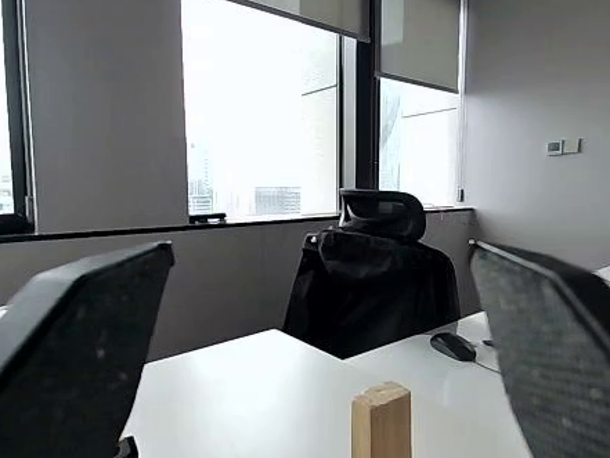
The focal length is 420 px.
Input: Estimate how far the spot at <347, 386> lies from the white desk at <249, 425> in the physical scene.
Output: Estimated: 0.194m.
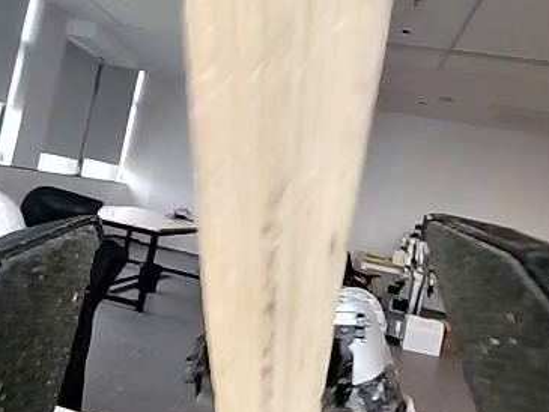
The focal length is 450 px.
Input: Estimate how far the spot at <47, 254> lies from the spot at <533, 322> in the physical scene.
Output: Estimated: 0.076m.
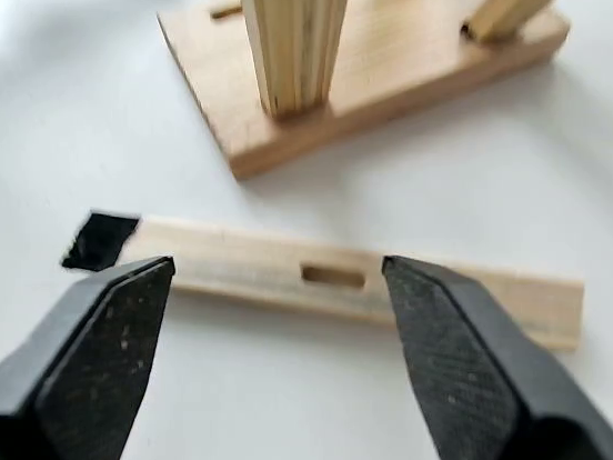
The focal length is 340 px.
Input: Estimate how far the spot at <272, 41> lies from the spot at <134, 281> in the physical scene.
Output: Estimated: 0.124m.
